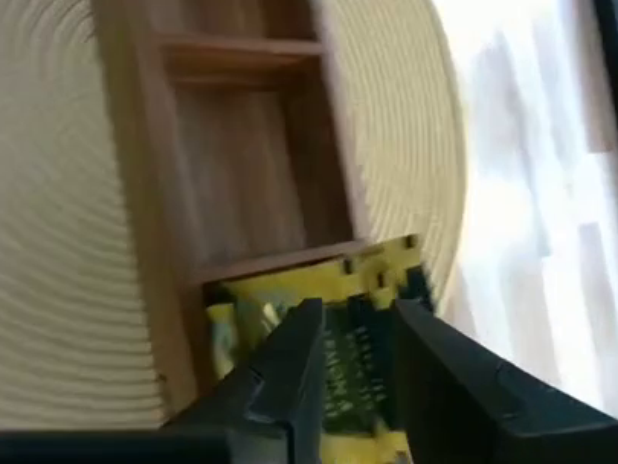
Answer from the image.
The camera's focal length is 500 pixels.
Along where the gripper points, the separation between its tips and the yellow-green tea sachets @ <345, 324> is 3.6 cm.
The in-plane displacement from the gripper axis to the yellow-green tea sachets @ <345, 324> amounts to 0.3 cm left and 2.0 cm down.
